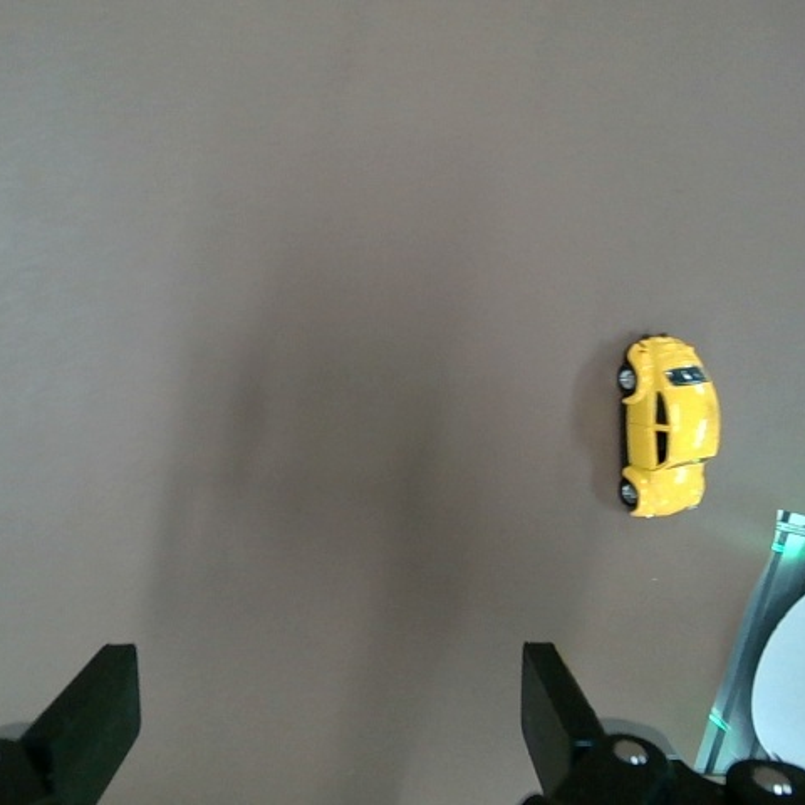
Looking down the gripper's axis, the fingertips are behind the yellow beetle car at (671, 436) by 19.1cm.
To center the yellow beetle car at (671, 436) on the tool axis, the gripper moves 17.2cm to the right and 3.1cm up.
